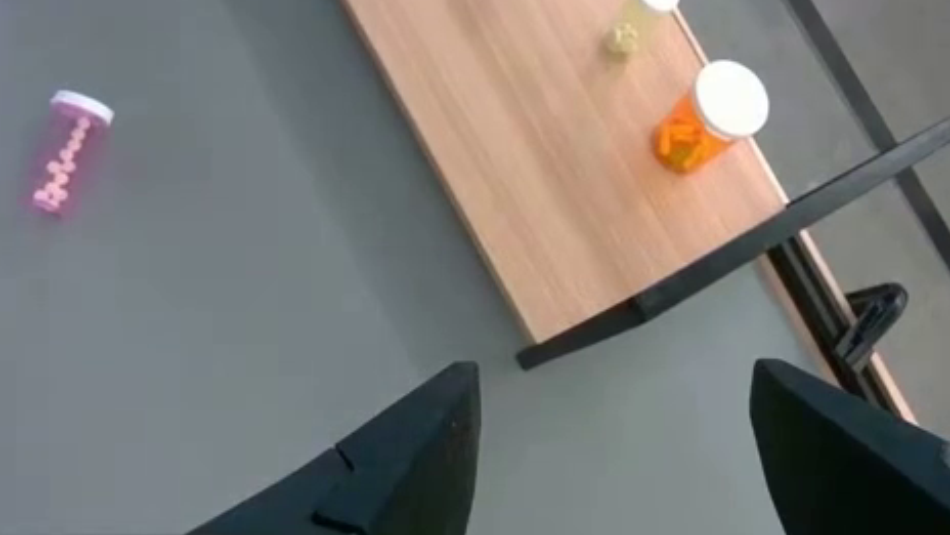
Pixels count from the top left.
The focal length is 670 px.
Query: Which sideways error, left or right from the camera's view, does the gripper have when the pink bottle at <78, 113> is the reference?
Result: right
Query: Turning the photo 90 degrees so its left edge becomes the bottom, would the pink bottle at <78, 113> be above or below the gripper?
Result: below
